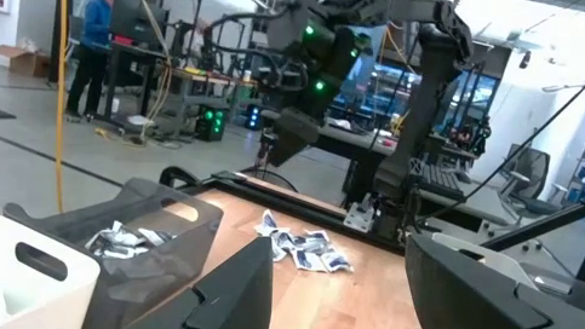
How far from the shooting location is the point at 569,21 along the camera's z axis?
4356 mm

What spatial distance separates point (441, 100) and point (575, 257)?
38.2 cm

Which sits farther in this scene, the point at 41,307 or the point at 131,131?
the point at 131,131

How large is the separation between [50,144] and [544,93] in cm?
523.2

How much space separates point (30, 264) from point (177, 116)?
4716 millimetres

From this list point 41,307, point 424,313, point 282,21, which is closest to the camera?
point 424,313

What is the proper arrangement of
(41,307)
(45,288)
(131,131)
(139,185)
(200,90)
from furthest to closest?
(200,90) → (131,131) → (139,185) → (45,288) → (41,307)

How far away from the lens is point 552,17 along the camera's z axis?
4389 millimetres

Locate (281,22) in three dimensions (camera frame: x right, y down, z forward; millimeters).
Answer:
(-13, -176, 495)

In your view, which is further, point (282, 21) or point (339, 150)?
point (339, 150)

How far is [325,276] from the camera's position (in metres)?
0.572

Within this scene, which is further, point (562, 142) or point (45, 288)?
point (562, 142)

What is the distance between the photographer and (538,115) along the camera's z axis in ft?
15.006

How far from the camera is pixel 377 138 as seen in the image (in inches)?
46.38

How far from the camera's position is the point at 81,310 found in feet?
0.948

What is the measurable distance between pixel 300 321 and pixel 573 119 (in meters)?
5.198

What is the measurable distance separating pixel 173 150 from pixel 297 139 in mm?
4025

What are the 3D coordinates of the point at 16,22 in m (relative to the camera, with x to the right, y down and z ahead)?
(-3.796, -1.953, 5.510)

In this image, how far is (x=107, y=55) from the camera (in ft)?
13.677

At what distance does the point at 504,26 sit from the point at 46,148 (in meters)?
4.913

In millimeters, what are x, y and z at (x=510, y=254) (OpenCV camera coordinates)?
(401, 166, 702)

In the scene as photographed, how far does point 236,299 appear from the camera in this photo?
69 mm

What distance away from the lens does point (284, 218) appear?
0.765m
